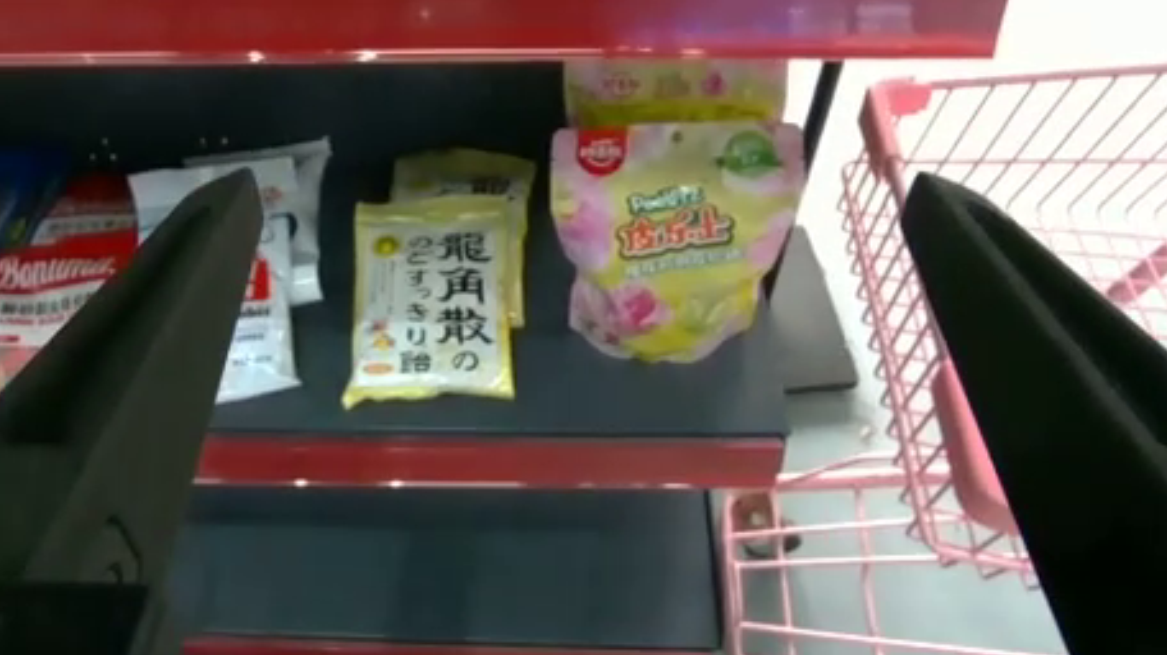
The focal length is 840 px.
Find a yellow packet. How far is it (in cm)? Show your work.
Position in the image: (428, 308)
Opposite edges: (355, 304), (500, 298)
Size in pixels = √((500 - 355)² + (304 - 298)²) = 145 px
Actual size ≈ 12.1 cm
Depth = focal length · actual size / size in pixels = 840 · 12.1 / 145 = 70.1 cm
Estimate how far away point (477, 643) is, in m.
0.950
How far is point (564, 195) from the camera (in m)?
0.573
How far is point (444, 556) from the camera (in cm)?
101.5
